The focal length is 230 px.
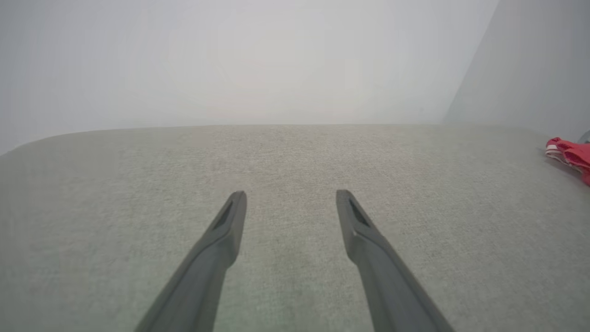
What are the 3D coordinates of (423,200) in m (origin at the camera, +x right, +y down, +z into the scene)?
(0.135, 0.046, 0.231)

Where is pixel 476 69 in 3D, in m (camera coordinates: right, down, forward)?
(0.509, -0.239, 0.608)

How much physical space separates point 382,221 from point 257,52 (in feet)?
1.407

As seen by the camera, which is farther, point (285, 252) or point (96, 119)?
point (96, 119)

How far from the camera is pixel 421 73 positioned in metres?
0.593

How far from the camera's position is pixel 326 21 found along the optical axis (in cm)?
48.0

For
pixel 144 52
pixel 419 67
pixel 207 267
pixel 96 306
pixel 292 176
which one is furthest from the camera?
pixel 419 67

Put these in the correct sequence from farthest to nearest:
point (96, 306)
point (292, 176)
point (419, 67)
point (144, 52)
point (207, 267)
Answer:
point (419, 67)
point (144, 52)
point (292, 176)
point (96, 306)
point (207, 267)

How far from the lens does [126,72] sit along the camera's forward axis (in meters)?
0.456

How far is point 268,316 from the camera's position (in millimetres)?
141

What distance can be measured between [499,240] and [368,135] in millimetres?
202

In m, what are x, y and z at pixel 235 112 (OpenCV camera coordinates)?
(-0.140, -0.106, 0.546)

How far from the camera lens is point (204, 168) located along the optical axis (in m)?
0.259

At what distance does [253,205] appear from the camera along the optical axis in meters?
0.214

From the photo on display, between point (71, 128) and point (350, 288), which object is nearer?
point (350, 288)

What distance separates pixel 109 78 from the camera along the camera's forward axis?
17.94 inches

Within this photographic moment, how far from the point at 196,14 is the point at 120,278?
0.454 m

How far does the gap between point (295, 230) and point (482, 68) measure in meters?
0.730

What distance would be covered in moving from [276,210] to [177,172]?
0.124m

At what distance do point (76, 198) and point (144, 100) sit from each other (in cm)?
34.2

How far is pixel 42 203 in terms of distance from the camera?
0.208m

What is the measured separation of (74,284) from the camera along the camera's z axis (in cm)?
14.8

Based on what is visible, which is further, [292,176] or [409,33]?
[409,33]
